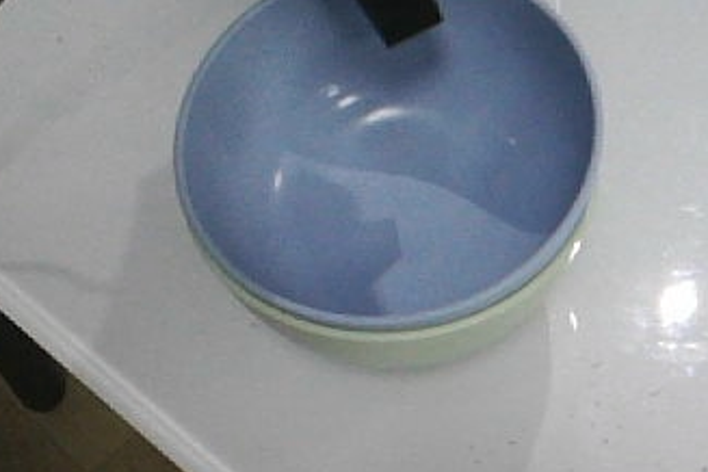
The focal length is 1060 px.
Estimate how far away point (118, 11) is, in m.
0.460
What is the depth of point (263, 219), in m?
0.367
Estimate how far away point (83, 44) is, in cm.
45.1
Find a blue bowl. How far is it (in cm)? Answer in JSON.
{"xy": [371, 187], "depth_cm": 39.0}
